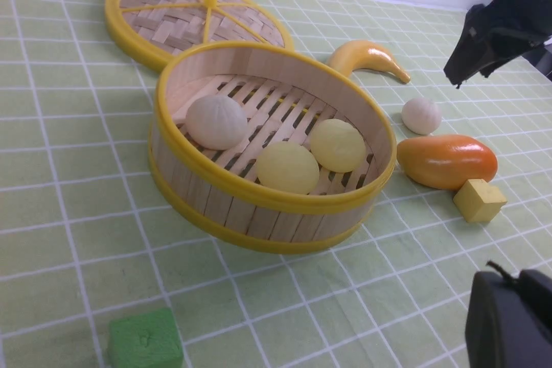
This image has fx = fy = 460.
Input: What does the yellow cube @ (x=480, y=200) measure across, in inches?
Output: 1.9
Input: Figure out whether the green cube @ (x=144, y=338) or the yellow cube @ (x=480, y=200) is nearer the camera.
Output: green cube
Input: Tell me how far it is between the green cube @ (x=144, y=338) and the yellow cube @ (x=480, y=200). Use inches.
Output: 14.1
